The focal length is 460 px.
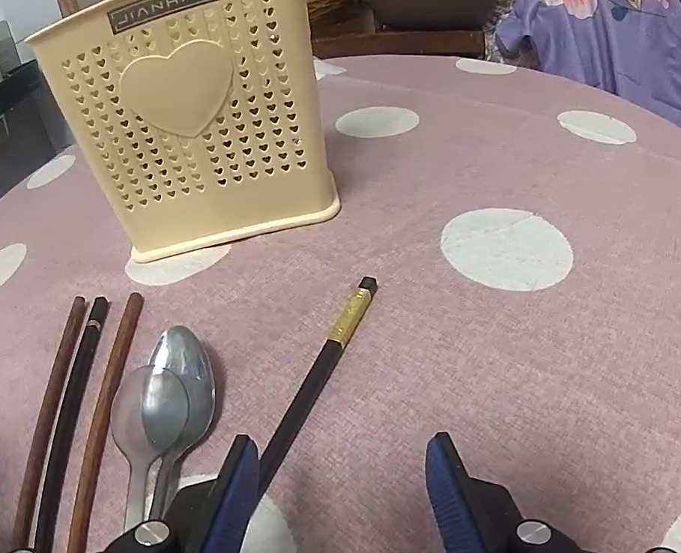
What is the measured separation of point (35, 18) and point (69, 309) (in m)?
0.899

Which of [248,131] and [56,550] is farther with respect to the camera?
[248,131]

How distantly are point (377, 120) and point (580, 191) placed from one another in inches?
7.21

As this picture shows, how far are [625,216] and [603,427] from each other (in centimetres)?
15.0

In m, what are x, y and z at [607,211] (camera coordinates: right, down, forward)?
(0.160, -0.043, 0.243)

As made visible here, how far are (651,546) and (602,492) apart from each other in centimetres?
2.8

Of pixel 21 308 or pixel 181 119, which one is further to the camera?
pixel 21 308

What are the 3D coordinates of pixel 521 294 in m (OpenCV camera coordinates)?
(0.083, 0.007, 0.202)

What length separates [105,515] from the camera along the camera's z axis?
0.144 m

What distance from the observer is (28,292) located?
271 millimetres

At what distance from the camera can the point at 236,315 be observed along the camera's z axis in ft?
0.715

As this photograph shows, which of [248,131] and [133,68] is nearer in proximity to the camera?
[133,68]

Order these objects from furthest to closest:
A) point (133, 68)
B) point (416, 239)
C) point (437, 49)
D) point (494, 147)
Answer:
1. point (437, 49)
2. point (494, 147)
3. point (416, 239)
4. point (133, 68)

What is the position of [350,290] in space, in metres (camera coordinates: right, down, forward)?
(0.005, 0.006, 0.219)

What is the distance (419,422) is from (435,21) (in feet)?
2.258

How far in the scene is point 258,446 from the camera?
0.162 metres

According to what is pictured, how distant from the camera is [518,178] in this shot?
10.96 inches

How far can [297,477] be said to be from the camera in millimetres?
150

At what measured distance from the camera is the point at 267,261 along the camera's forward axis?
246 millimetres

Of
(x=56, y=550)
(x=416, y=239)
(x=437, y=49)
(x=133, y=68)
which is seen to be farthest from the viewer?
(x=437, y=49)

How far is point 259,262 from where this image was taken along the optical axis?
24.6 centimetres

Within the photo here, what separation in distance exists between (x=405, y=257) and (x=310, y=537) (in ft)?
0.471

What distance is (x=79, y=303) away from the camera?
0.243 m
